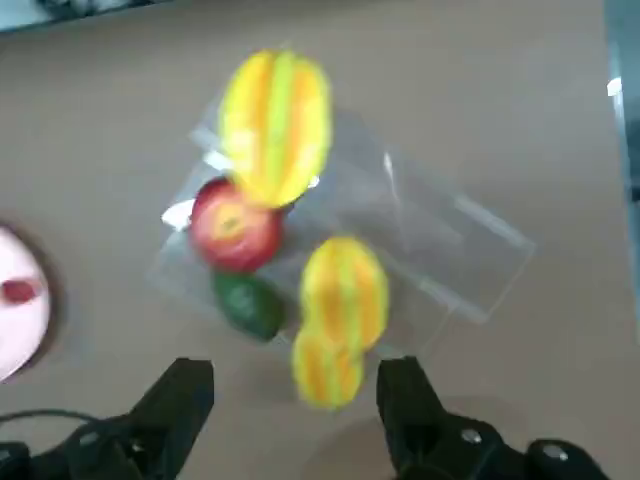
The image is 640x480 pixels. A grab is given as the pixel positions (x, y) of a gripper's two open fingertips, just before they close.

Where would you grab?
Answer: [[292, 295], [394, 293]]

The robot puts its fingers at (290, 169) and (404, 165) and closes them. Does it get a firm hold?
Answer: No

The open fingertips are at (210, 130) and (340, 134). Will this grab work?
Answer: Yes

